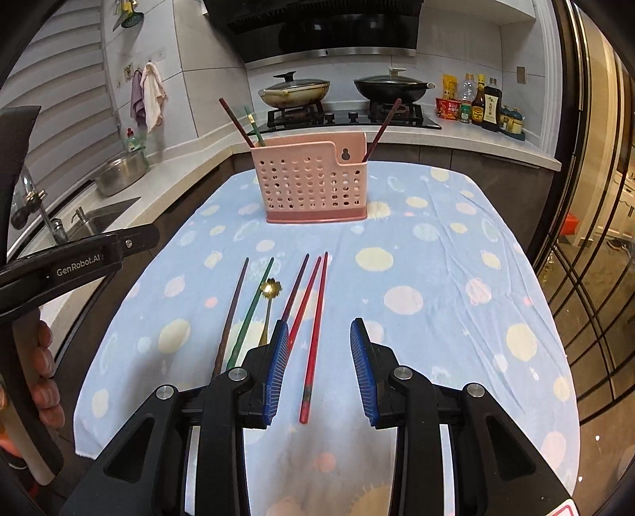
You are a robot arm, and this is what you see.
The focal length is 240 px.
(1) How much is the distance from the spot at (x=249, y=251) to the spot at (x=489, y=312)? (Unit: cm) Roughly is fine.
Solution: around 37cm
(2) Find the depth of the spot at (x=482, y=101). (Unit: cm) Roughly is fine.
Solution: around 77cm
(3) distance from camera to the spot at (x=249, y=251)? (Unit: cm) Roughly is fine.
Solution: around 39cm
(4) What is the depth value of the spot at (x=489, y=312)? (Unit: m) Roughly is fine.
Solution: around 0.26m
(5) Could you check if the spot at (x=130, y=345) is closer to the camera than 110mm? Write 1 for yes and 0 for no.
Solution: 0
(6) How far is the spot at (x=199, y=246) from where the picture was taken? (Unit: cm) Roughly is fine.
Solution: around 42cm
